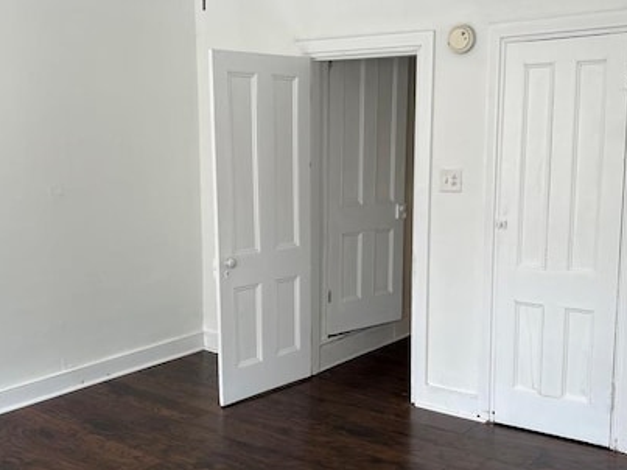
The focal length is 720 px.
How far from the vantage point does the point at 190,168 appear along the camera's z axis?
5040 mm

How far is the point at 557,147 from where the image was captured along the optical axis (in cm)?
359

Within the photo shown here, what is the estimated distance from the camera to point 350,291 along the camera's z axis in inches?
194

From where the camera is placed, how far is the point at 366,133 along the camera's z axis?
16.0 feet

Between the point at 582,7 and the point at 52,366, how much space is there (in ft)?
11.4

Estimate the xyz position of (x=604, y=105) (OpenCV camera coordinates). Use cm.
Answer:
(138, -61, 344)

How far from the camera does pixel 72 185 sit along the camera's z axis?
428 centimetres

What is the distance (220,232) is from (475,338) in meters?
1.52

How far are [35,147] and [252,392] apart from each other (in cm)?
187

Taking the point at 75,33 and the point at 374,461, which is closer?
the point at 374,461

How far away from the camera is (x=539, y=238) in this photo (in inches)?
145

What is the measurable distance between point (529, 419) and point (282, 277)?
63.0 inches

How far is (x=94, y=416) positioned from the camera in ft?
13.0

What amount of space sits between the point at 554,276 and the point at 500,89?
0.99 metres

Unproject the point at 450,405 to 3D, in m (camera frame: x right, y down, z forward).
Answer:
(0.77, 0.96, 4.05)

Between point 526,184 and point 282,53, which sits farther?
point 282,53

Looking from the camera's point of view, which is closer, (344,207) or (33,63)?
(33,63)

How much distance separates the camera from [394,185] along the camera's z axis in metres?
5.18

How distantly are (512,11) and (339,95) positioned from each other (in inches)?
52.7

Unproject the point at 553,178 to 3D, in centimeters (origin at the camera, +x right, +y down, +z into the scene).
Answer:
(119, -28, 361)

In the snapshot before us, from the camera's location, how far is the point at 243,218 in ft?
13.5
